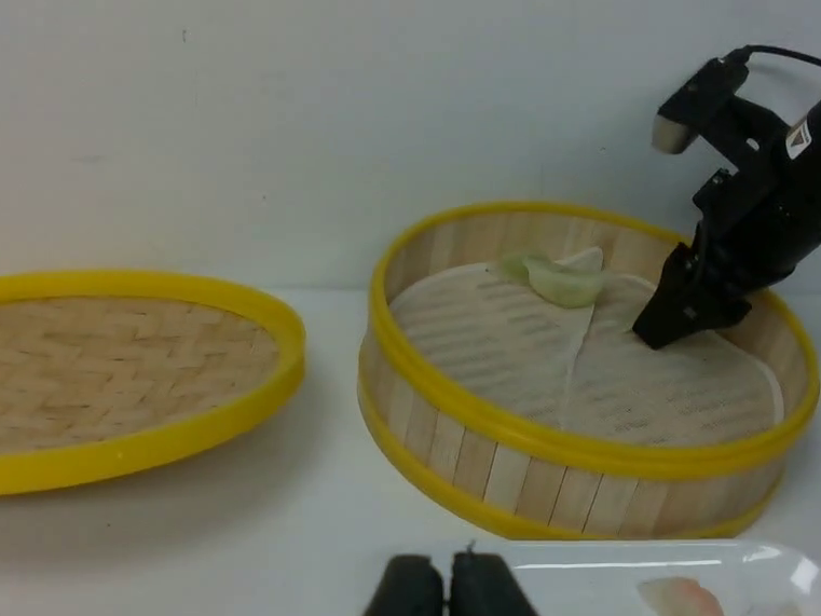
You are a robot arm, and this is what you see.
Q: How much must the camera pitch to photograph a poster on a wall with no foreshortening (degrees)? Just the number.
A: 31
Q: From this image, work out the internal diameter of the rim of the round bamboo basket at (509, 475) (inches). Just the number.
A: 9.7
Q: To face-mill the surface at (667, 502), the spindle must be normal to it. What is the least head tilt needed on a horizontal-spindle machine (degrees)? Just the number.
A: 2
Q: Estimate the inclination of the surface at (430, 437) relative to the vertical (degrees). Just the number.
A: 3
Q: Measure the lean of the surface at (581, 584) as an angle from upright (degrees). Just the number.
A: 71
